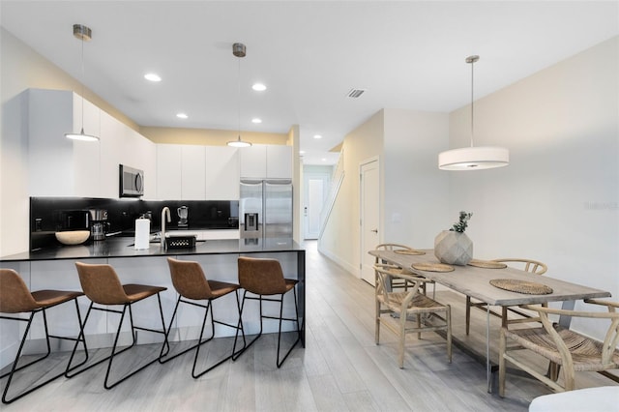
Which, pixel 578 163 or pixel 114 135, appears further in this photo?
pixel 114 135

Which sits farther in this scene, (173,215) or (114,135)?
(173,215)

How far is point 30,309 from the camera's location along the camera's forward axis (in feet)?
6.84

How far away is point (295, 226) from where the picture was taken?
5367 mm

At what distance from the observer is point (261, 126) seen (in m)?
5.53

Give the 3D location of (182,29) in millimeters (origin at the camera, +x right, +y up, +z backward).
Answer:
(-1086, 1507, -2490)

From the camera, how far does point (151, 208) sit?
550 cm

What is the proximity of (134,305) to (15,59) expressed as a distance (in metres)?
2.44

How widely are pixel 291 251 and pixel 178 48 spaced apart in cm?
223

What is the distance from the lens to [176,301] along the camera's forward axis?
2.88 metres

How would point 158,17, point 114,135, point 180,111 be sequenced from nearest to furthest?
point 158,17 < point 114,135 < point 180,111

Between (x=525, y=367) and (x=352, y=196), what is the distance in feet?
14.2

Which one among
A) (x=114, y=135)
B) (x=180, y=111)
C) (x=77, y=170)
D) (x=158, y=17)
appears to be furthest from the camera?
(x=180, y=111)

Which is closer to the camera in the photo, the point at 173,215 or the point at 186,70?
the point at 186,70

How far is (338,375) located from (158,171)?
4370mm

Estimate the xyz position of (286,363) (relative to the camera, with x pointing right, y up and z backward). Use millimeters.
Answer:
(-197, -1362, -2527)

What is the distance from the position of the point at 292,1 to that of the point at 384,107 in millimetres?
2716

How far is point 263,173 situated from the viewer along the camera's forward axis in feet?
17.3

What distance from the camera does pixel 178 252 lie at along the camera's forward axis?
258 centimetres

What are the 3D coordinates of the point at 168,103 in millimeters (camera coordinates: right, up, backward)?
(-2074, 1504, -4297)

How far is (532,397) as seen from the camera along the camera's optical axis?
2.08 meters

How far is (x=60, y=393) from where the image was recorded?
2115mm

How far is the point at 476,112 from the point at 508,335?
3.35 metres
